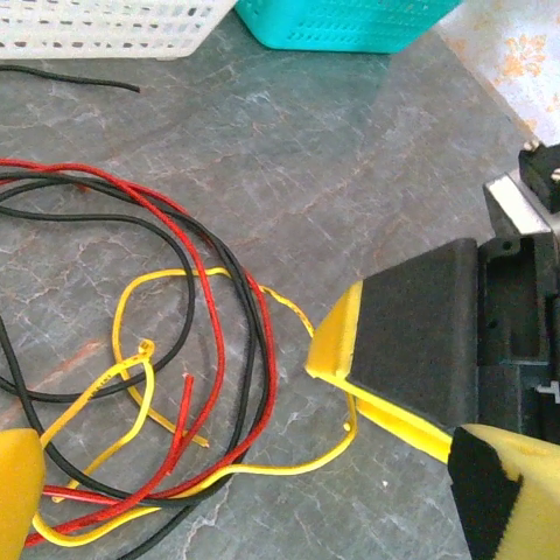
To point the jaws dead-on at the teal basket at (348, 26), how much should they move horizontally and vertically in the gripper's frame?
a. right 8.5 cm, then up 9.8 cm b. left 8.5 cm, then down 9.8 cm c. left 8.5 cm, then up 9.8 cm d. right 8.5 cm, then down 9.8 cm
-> a
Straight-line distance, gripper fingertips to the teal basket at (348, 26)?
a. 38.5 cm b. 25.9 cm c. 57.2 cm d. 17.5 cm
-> a
